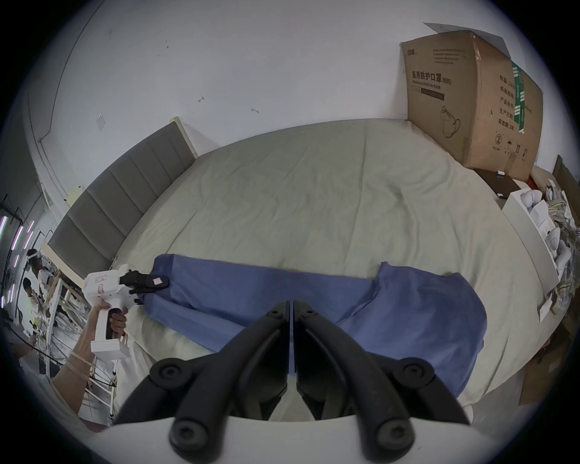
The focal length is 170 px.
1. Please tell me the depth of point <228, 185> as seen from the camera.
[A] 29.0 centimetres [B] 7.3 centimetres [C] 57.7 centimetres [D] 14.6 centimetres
C
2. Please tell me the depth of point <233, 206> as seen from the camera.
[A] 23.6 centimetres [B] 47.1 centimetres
B
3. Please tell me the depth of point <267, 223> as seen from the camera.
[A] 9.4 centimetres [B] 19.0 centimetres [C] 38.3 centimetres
C
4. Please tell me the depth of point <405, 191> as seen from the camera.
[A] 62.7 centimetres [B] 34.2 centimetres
B
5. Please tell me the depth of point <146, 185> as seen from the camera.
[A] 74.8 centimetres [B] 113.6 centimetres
A
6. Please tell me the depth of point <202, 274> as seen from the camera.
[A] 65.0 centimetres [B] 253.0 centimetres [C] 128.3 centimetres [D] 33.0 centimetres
D
